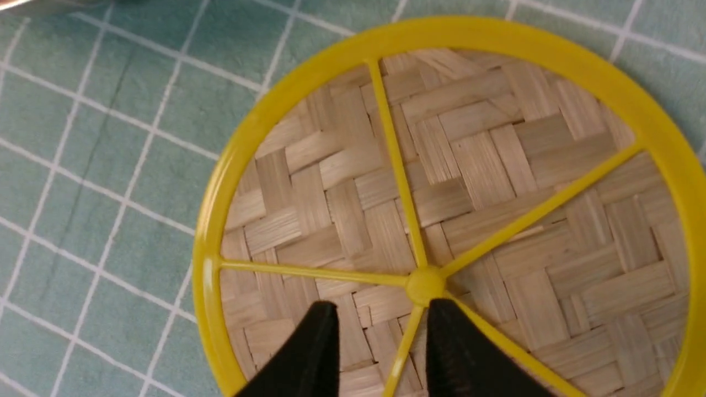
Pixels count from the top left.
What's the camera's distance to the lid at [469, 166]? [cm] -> roughly 20.3 cm
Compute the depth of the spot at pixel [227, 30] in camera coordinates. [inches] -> roughly 9.5 in
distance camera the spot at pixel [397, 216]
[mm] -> roughly 206 mm
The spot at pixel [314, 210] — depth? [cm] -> roughly 21.4 cm
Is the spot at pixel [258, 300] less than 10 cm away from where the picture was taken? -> no
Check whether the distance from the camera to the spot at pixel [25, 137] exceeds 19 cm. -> yes
